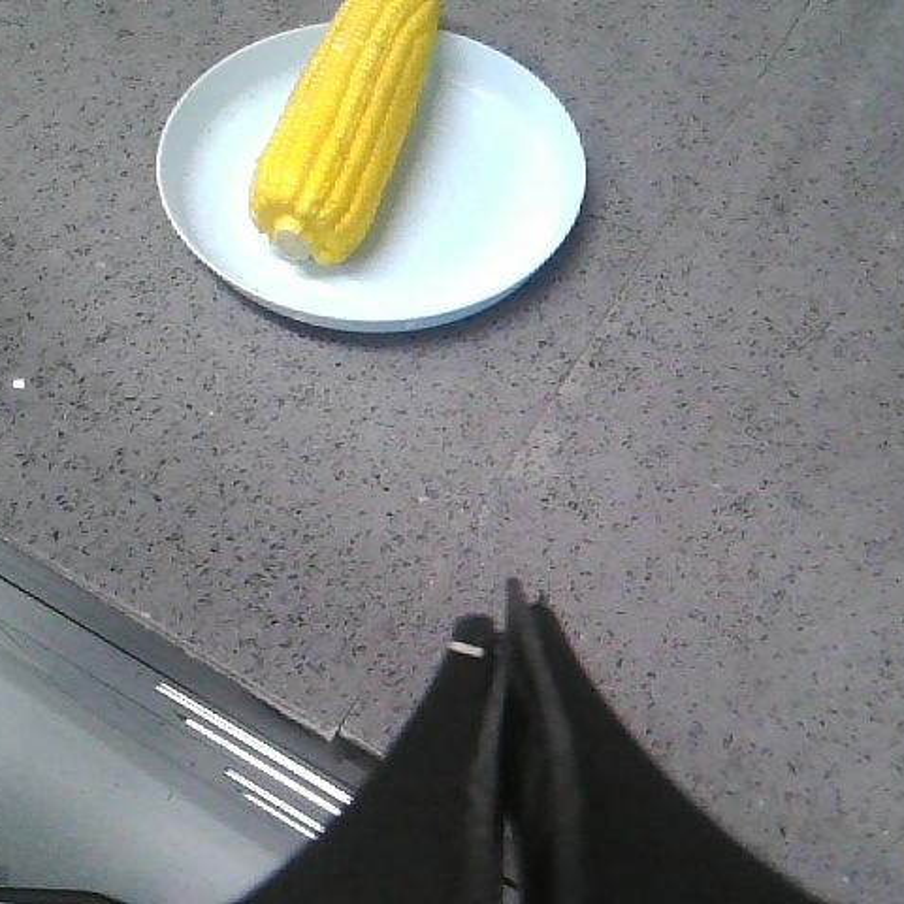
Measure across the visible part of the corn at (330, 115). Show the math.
Actual size ~ 5.0 cm
Edges: (289, 100), (402, 143)
Size in the image = sqrt((402 - 289)**2 + (143 - 100)**2) = 121 px
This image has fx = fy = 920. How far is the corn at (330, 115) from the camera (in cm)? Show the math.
Depth = focal length * actual size / size in the image = 920 * 5.0 / 121 = 38.0 cm
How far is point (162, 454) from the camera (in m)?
0.34
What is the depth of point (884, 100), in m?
0.49
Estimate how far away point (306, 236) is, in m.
0.37
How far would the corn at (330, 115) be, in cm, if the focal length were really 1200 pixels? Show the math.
Depth = focal length * actual size / size in the image = 1200 * 5.0 / 121 = 49.6 cm
